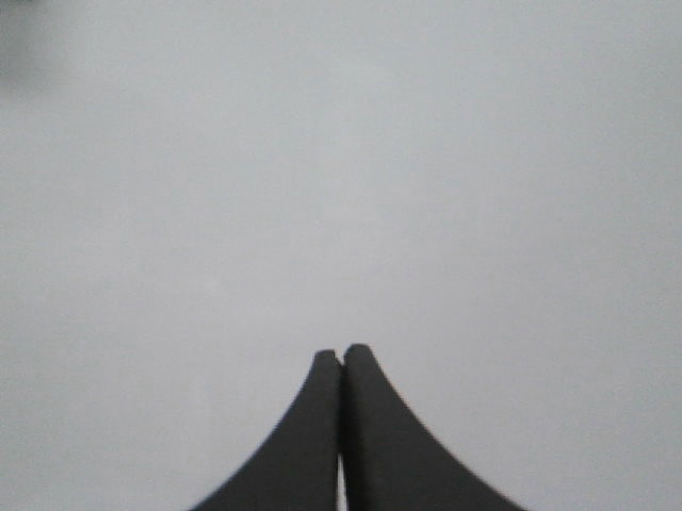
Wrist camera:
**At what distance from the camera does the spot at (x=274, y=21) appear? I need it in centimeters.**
Around 32.5 cm

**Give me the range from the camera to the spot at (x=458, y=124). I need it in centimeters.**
Around 32.6 cm

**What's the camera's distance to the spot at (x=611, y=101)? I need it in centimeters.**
Around 34.1 cm

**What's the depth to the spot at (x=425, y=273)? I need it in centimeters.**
Around 30.2 cm

